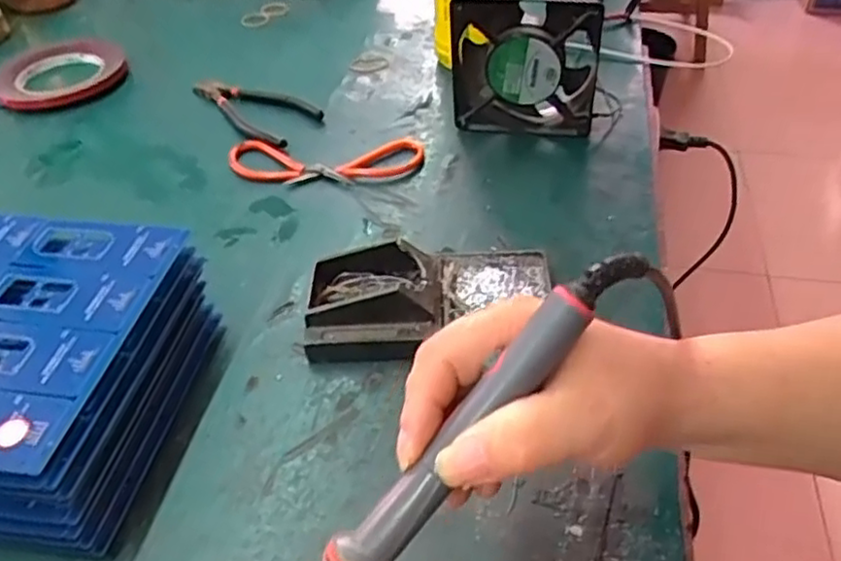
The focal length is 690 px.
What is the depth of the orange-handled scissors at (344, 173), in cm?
58.4
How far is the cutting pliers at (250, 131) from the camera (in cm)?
64.7
